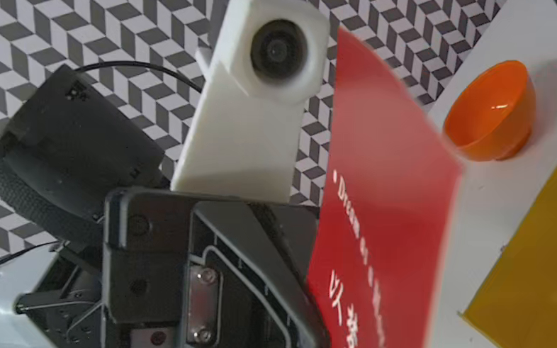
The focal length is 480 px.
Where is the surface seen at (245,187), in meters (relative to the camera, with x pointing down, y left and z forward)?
(0.007, 0.012, 0.202)

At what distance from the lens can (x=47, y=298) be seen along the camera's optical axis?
283mm

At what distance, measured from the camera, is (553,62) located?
0.536m

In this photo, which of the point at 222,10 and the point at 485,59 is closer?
the point at 222,10

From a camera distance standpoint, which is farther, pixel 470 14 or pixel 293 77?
pixel 470 14

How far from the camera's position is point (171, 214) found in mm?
191

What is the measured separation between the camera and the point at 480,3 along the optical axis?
0.790 metres

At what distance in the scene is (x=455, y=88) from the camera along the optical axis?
71.6 centimetres

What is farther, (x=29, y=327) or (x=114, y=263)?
(x=29, y=327)

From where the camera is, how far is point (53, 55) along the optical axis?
662 millimetres

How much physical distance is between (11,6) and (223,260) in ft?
1.946

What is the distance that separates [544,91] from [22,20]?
620 mm

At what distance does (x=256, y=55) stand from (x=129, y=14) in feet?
1.770

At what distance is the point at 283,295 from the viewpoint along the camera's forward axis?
0.471 ft

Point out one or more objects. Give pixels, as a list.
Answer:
- card [380, 258]

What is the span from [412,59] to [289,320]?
69.8cm

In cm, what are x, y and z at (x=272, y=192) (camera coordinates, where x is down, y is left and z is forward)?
(0.9, 0.1, 20.6)

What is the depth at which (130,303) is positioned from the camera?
19.0 cm
